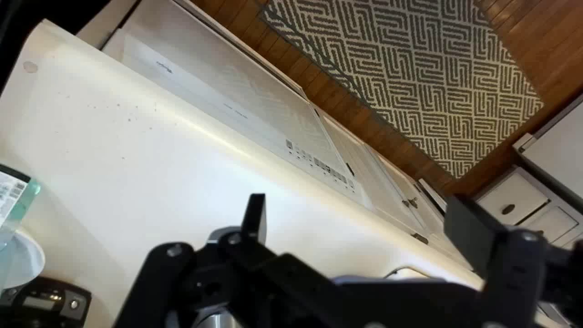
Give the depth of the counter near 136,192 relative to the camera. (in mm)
Somewhere near 478 mm.
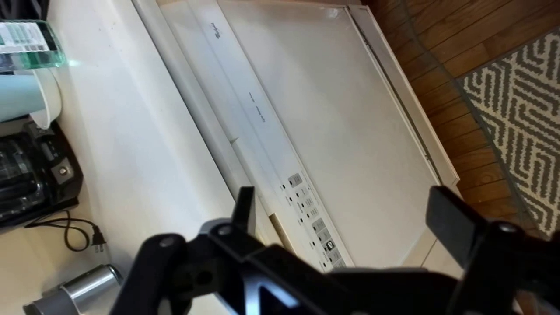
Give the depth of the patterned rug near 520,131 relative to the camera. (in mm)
Somewhere near 951 mm.
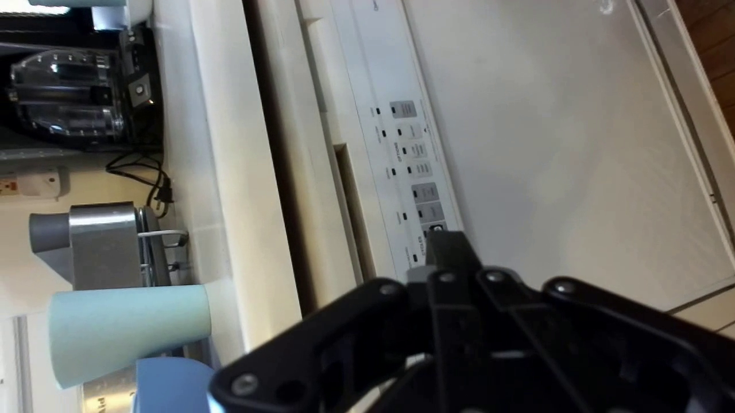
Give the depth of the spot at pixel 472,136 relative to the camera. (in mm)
Somewhere near 434 mm.
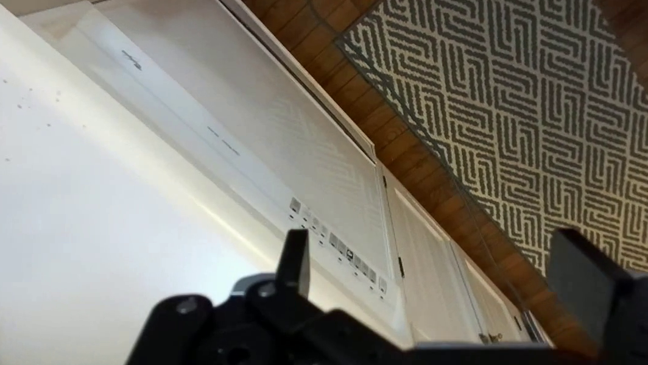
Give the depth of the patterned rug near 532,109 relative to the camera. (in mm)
Somewhere near 1371 mm.
